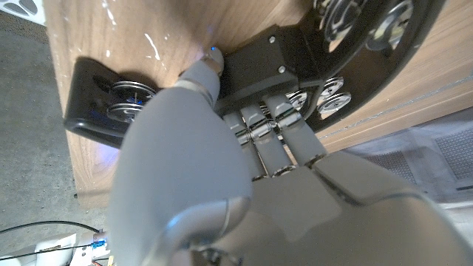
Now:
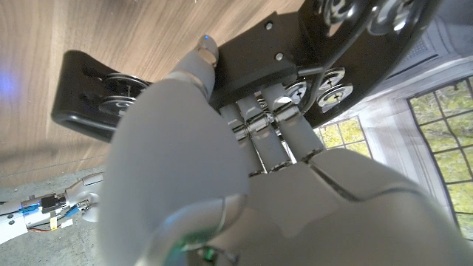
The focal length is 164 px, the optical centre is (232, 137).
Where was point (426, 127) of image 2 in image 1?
out of view
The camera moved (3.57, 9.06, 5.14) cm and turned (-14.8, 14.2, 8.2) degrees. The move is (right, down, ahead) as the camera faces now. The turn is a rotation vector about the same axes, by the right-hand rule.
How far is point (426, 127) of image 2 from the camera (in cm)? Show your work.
Same point in image 1: out of view, so can't triangulate
Estimated depth ≈ 43.6 cm
